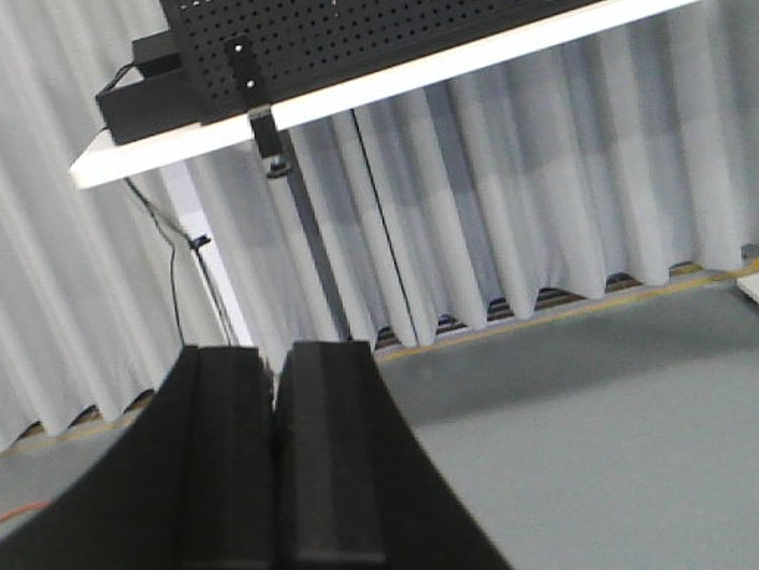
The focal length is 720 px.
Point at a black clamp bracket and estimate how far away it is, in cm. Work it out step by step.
Position in the image: (240, 55)
Edge pixels: (234, 37), (282, 176)
Size in the image = √((282 - 234)² + (176 - 37)²) = 147 px
Actual size ≈ 17.8 cm
Depth = focal length · actual size / size in the image = 720 · 17.8 / 147 = 87.2 cm
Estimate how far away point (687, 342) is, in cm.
150.8
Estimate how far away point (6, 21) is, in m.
1.549
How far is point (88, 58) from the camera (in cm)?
159.5
